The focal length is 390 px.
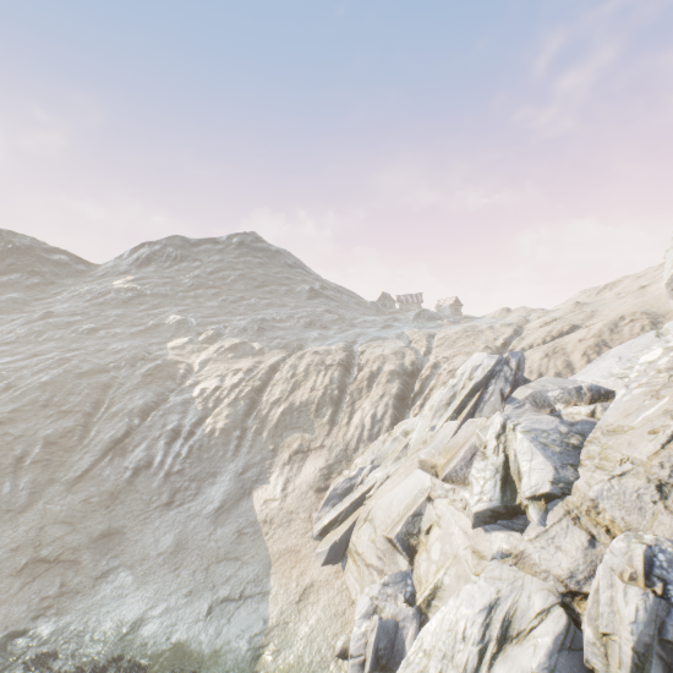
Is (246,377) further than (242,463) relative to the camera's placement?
Yes

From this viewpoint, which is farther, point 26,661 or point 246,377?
point 246,377

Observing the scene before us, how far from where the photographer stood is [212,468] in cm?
3276

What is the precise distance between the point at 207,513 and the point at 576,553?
23.7m

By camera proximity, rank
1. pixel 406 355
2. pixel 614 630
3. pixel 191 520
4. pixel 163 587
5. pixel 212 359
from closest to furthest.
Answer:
pixel 614 630 < pixel 163 587 < pixel 191 520 < pixel 406 355 < pixel 212 359

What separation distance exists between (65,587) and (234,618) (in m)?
10.8

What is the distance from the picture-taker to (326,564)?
22394 millimetres

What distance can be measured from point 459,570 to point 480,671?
457cm

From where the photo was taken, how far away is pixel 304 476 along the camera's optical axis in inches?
1209

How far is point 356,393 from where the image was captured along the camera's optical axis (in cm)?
3967

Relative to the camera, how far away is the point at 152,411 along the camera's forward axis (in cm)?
4103

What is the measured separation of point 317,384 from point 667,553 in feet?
111

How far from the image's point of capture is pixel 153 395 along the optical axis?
43.2 meters

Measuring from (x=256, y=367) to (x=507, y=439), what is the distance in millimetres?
36864

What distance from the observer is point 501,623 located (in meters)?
12.8

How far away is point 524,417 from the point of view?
753 inches

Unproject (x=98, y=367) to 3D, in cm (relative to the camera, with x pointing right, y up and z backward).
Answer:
(-3046, -412, -4929)

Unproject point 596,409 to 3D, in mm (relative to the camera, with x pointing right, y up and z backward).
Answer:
(11746, -3345, -18005)

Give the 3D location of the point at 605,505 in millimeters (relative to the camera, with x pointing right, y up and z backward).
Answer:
(9173, -5838, -13609)

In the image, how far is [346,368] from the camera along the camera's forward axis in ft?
151

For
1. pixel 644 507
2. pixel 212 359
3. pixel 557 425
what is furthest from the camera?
pixel 212 359

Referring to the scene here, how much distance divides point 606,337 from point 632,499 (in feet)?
86.7

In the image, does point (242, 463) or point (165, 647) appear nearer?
point (165, 647)
